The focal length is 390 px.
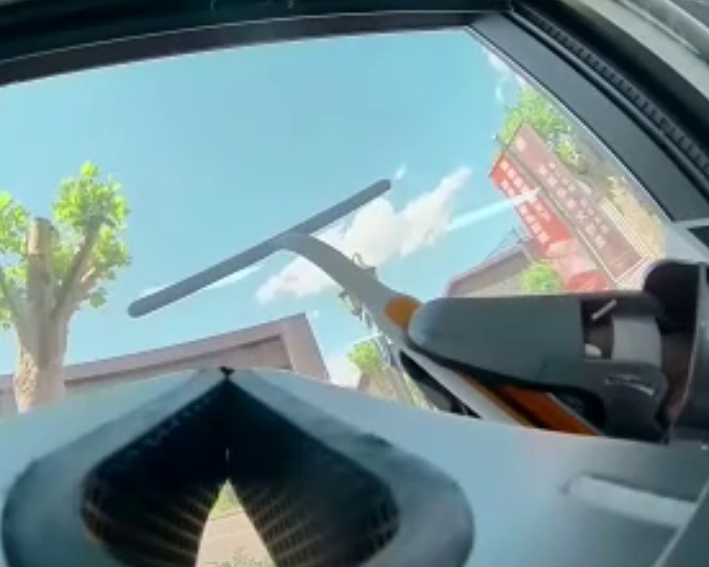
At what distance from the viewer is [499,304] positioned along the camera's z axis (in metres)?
0.17

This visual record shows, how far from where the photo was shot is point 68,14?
0.832ft

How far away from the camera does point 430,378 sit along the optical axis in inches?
7.55

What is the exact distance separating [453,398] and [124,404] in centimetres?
14.5

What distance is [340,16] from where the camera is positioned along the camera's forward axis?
40.0cm

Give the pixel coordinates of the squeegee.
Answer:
(268, 247)

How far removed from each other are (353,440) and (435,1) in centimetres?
56.5

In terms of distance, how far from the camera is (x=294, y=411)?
0.292ft

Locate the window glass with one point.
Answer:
[152, 152]

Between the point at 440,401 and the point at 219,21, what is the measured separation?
15.70 inches

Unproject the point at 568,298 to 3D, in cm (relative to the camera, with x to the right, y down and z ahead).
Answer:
(8.5, 0.9, 15.9)

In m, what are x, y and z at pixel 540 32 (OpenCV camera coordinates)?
(0.293, -0.337, 0.495)

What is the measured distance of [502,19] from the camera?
529 mm

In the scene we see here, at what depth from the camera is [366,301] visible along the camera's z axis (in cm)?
21.1

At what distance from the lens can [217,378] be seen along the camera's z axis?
0.328 ft
